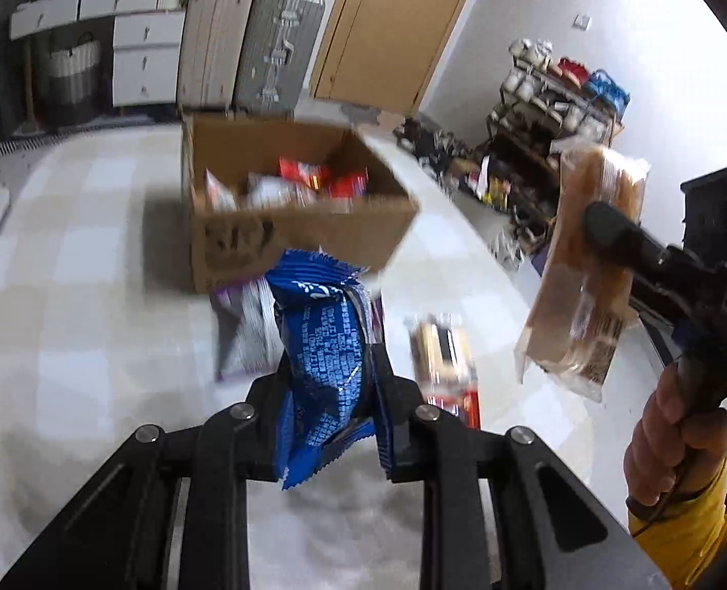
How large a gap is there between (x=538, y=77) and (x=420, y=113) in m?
1.697

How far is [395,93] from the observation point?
265.4 cm

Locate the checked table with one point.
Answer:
[62, 334]

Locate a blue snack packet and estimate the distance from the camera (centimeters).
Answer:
(327,360), 10.2 centimeters

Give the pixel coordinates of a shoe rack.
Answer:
(551,118)

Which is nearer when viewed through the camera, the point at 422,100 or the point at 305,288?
the point at 305,288

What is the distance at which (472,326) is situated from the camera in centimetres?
41.8

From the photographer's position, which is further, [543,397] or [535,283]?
[535,283]

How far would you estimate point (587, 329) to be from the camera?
0.407 feet

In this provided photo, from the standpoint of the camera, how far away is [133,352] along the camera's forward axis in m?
0.233

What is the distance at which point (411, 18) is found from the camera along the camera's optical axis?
6.551 ft

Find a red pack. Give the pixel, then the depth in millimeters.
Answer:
[458, 403], 317 millimeters

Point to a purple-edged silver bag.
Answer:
[242, 339]

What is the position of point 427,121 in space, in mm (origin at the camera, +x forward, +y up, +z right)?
(2837, 1774, 696)

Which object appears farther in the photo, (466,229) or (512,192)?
(512,192)

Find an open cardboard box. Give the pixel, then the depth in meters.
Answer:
(294, 216), 0.247 meters

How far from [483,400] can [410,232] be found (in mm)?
282

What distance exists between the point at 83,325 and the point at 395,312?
1.175ft

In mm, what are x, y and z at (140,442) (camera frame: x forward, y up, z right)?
(60, -41, -57)

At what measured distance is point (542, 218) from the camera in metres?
1.609

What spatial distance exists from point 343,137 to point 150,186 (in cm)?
29.2

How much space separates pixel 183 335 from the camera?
266 millimetres

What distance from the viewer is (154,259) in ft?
0.978
